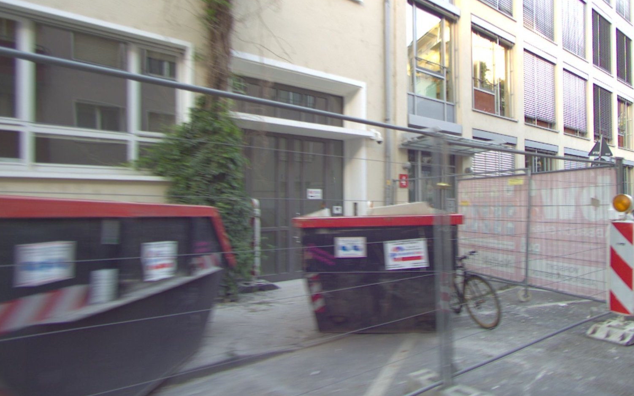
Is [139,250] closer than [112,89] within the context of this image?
Yes

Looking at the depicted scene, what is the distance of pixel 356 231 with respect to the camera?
4.44m

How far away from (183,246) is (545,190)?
5392 millimetres

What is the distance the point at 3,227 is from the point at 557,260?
260 inches

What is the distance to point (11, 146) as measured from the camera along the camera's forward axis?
10040mm

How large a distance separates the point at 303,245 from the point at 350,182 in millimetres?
4913

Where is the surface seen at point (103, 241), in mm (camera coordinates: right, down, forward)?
(-1358, 264, 2772)

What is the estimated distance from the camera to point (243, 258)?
6.66m

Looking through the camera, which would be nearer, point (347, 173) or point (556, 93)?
point (347, 173)

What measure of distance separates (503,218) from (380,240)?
3760 millimetres

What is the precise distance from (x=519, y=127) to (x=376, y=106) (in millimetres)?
6425

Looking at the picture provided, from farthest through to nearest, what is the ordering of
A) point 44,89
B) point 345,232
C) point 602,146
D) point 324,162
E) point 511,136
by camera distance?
point 602,146 > point 511,136 > point 44,89 > point 324,162 > point 345,232

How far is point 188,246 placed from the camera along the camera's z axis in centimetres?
402

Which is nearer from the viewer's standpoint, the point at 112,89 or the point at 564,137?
the point at 112,89

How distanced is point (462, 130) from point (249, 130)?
20.9 ft

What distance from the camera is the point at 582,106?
16336 mm

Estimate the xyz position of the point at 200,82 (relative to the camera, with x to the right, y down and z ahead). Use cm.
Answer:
(-56, -54, 205)

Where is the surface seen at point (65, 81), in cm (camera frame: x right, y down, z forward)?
(-596, -268, 1034)

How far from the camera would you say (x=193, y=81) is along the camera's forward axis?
2019 millimetres

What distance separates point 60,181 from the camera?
5.78 m

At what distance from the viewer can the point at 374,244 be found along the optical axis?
4.43 metres

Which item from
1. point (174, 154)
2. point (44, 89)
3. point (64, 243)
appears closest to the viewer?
point (64, 243)

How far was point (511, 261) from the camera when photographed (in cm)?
705
